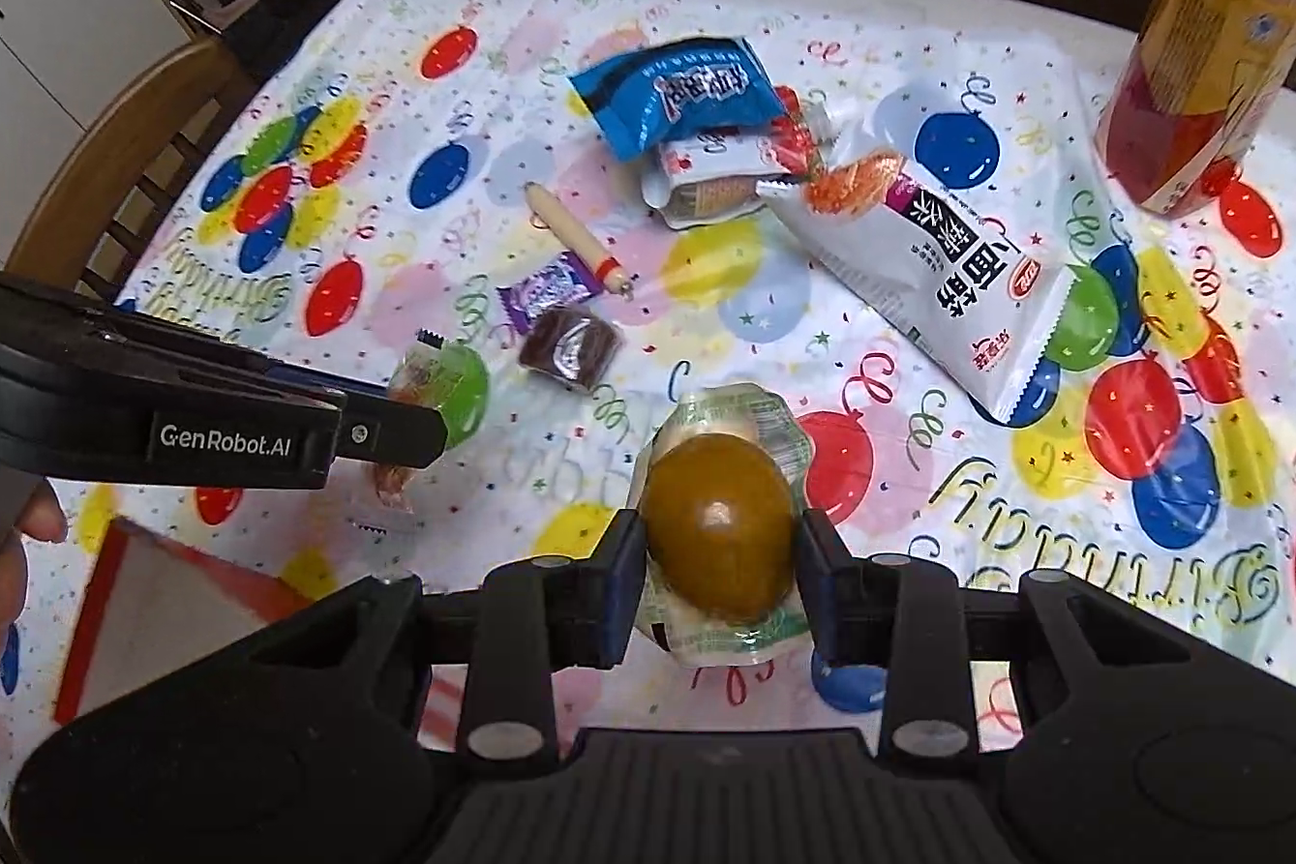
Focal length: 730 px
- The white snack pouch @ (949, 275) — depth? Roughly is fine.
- ~27 centimeters
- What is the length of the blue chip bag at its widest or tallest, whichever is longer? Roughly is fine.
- ~8 centimeters
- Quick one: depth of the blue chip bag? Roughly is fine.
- ~29 centimeters
